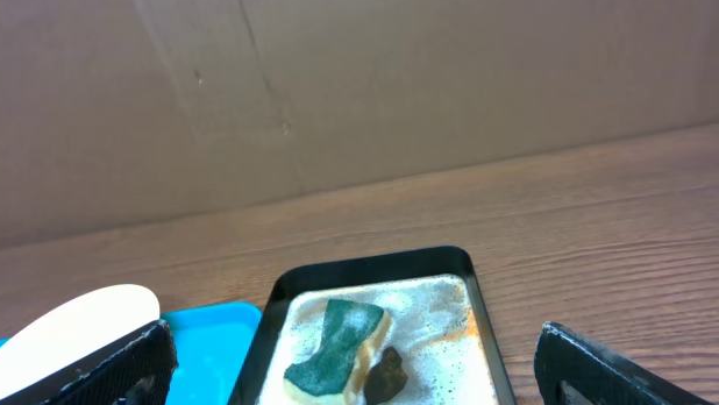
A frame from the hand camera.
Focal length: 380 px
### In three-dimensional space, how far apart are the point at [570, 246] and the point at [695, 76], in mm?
~359mm

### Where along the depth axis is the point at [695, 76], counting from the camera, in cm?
~52.3cm

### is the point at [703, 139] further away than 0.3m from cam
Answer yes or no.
yes

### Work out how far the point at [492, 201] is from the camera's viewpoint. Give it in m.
~0.493m

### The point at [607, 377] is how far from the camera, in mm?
~68mm

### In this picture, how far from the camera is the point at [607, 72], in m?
~0.527m

